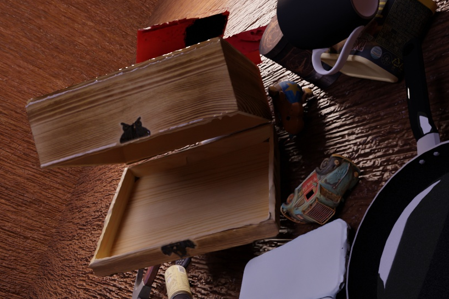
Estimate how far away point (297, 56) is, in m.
0.684
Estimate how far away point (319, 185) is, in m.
0.570
